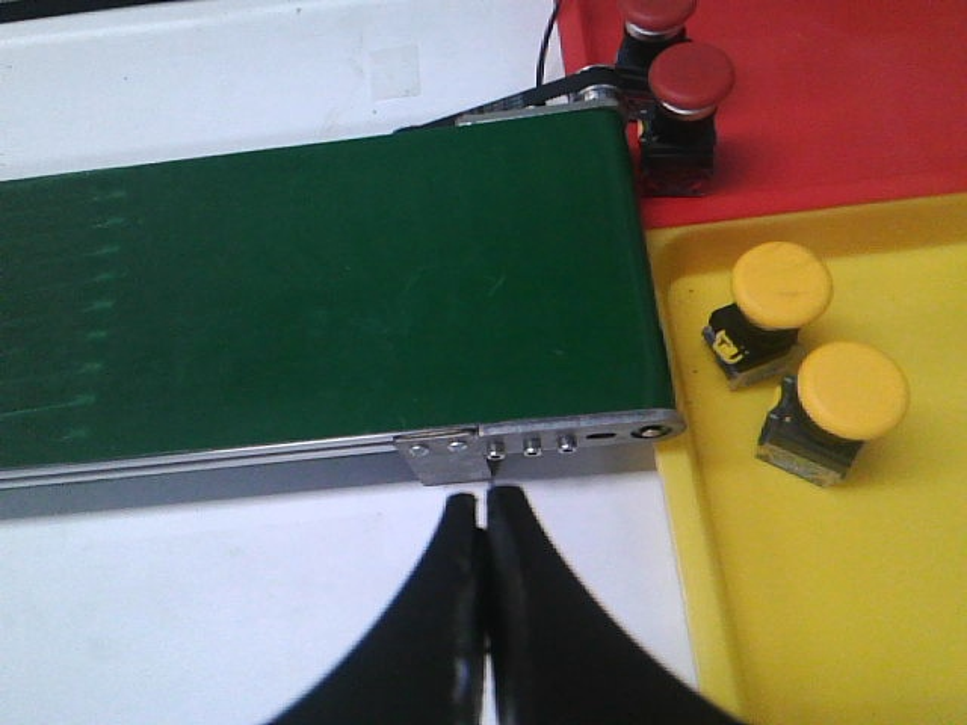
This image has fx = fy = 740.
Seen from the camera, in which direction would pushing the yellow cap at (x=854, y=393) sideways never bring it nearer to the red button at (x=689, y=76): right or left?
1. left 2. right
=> 2.
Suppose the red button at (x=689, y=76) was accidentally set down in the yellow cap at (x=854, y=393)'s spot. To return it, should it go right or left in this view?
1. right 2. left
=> 2.
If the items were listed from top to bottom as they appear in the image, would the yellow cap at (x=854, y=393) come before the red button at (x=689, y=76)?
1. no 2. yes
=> 1.
